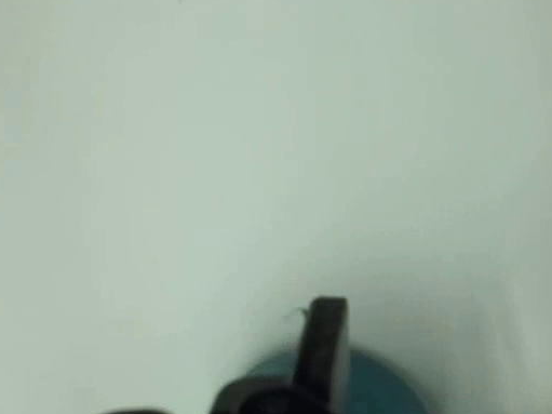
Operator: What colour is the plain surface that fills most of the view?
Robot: Pale greenish white
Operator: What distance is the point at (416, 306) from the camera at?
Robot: Somewhere near 375 millimeters.
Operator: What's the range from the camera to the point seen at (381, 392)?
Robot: I'd say 354 millimeters.
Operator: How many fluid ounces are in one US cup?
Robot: 8 fluid ounces
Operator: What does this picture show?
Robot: It shows a mostly bare, pale surface with a rounded teal object and a dark upright piece in front of it at the bottom edge.
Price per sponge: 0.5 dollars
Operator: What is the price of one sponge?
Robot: 0.5 dollars
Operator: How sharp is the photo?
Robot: It is soft and blurry, with little fine detail.
